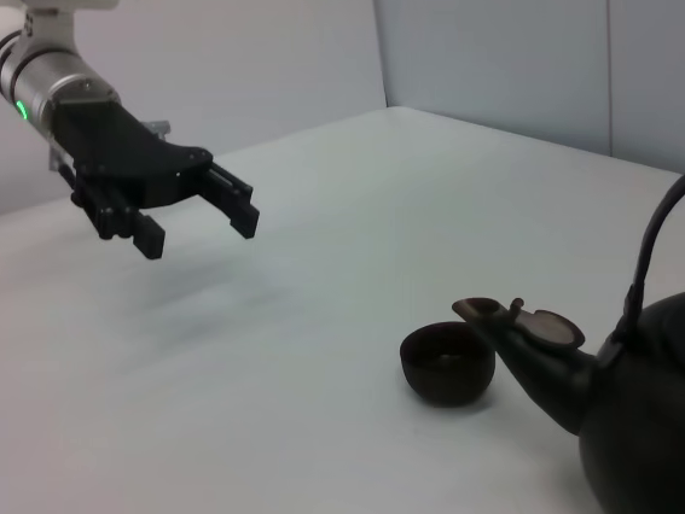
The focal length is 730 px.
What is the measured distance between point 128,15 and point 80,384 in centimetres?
50.1

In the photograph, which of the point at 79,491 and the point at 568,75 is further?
the point at 568,75

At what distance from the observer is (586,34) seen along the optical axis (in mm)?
692

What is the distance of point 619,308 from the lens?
452 millimetres

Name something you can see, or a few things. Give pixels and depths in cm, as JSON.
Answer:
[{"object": "teacup", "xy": [450, 361], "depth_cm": 39.6}, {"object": "teapot", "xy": [659, 415], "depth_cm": 25.9}]

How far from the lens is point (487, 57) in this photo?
0.825 meters

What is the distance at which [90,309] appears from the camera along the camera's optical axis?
0.570 m

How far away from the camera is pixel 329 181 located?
0.769 metres

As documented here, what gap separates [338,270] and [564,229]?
180 millimetres

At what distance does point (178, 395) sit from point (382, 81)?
67.8 cm

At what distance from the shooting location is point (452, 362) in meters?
0.392

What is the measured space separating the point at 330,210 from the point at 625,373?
43.5 centimetres

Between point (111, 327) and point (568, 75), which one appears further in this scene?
point (568, 75)

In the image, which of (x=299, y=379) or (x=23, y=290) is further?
(x=23, y=290)

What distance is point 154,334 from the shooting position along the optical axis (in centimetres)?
51.7

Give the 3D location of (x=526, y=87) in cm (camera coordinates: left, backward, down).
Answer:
(-19.8, -78.7, -18.3)

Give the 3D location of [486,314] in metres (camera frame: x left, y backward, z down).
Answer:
(-0.067, -0.336, 0.027)

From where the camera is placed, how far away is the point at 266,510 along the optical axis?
1.117ft
